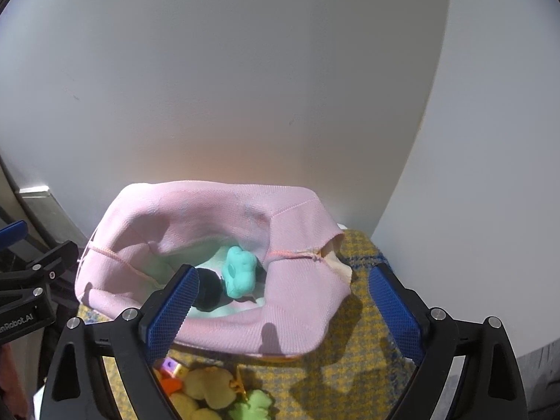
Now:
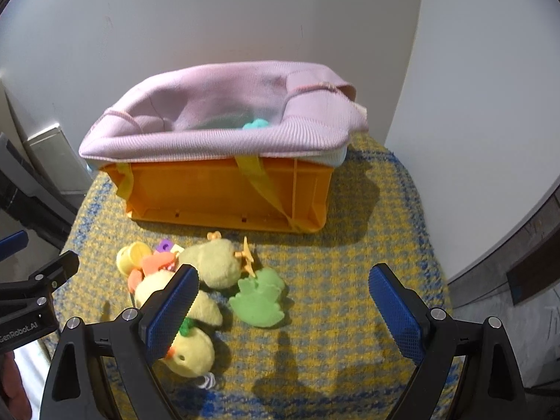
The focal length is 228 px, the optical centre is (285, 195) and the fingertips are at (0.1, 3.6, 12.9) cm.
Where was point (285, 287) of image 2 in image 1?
[272, 401]
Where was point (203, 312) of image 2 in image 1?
out of view
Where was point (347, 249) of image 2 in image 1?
[325, 369]
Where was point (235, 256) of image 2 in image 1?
[230, 386]
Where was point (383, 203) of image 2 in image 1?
[364, 321]
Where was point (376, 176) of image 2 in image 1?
[360, 289]
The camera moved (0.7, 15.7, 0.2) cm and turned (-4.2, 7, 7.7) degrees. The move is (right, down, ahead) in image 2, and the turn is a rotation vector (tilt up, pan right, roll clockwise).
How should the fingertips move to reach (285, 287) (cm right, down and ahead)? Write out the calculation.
Same point in image 1: (272, 401)
Lens distortion: too large to triangulate
Depth by eye ≈ 22.2 cm
Right of the camera ≈ 0.0 cm
Down from the camera ≈ 9.5 cm
Offset = (right, down, depth) − fingertips = (0.0, 9.5, 22.2) − (0.1, 3.6, 12.9) = (-0.1, 5.9, 9.3) cm
Would closing now pinch that exact spot? no
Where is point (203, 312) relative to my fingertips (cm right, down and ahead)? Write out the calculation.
Same point in image 1: out of view, so can't triangulate
Depth by eye ≈ 18.0 cm
Right of the camera ≈ -7.6 cm
Down from the camera ≈ 10.9 cm
Offset = (right, down, depth) − fingertips = (-7.6, 10.9, 18.0) − (0.1, 3.6, 12.9) = (-7.7, 7.3, 5.1) cm
Would closing now pinch that exact spot? no
